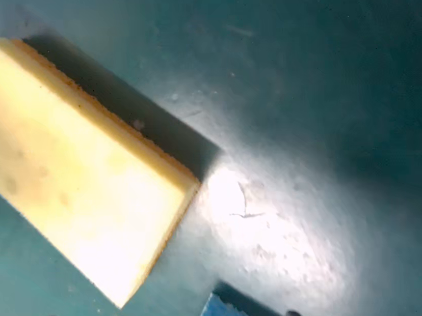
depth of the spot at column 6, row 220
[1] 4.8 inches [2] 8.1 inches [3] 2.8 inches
[2] 8.1 inches
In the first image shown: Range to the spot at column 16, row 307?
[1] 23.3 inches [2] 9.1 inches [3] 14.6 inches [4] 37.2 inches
[2] 9.1 inches
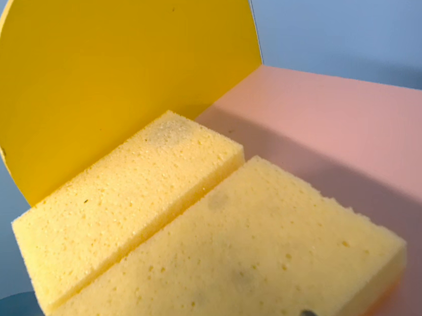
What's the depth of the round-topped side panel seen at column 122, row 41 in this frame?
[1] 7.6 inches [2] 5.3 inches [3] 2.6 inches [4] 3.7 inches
[1] 7.6 inches
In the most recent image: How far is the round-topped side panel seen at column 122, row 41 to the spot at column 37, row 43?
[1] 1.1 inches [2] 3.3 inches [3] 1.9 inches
[3] 1.9 inches
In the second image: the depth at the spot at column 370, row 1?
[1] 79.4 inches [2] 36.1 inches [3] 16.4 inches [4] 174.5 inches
[3] 16.4 inches
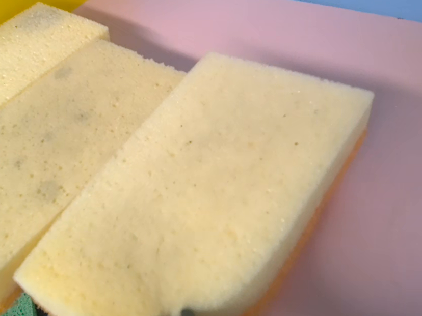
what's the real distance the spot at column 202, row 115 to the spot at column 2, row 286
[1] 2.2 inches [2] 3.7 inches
[2] 3.7 inches
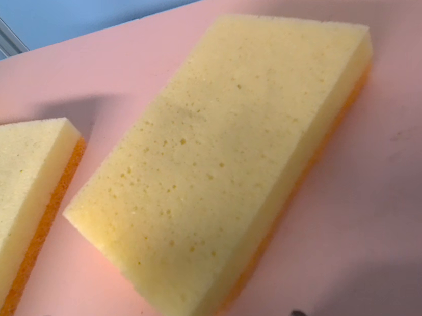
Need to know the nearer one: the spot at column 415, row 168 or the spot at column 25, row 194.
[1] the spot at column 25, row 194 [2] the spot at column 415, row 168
[2] the spot at column 415, row 168
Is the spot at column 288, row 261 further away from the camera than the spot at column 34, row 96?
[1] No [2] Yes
[1] No
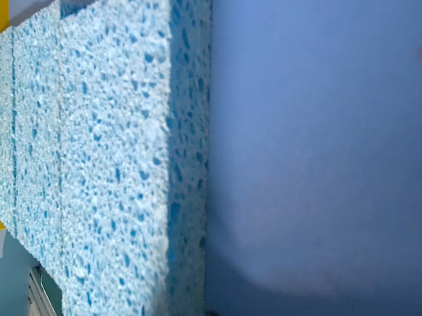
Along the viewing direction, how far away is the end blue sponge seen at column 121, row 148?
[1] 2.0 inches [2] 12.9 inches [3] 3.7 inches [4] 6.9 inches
[3] 3.7 inches
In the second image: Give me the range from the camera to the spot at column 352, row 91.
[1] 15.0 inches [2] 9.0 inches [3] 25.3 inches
[2] 9.0 inches
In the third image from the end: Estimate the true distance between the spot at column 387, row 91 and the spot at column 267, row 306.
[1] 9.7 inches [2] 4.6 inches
[2] 4.6 inches
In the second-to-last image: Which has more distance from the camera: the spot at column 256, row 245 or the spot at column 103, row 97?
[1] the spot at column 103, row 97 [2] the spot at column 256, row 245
[1] the spot at column 103, row 97
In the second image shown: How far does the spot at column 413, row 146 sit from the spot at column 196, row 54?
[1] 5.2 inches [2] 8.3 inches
[1] 5.2 inches
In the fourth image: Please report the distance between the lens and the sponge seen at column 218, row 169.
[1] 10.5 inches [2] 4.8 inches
[2] 4.8 inches
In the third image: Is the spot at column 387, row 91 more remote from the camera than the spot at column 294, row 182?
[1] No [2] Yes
[2] Yes
